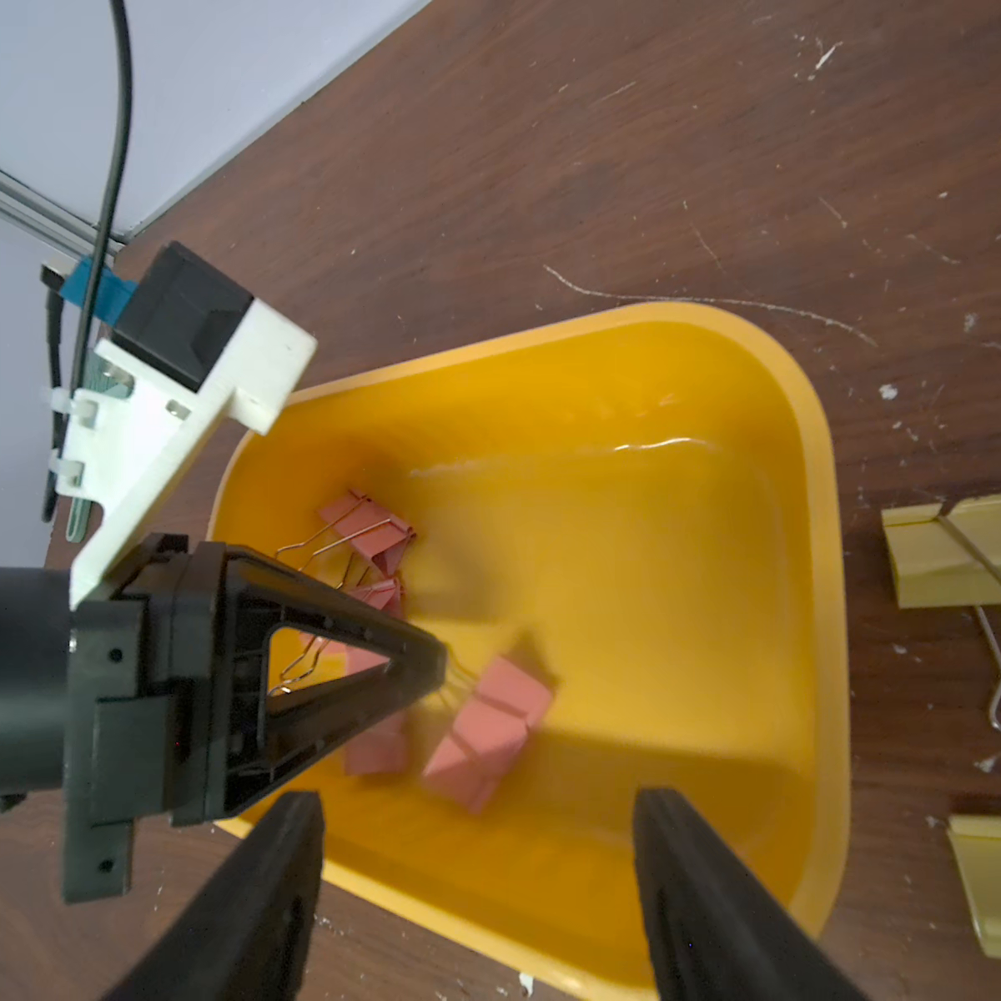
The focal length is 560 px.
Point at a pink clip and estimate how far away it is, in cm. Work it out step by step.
Pixel: (475, 756)
Edge pixels: (449, 796), (527, 673)
Span in pixels = √((527 - 449)² + (796 - 673)²) = 146 px
Physical span ≈ 5.7 cm
Distance = focal length × physical span / span in pixels = 560 × 5.7 / 146 = 21.9 cm
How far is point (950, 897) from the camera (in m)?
0.145
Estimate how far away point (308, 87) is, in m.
0.472
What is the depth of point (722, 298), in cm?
22.2
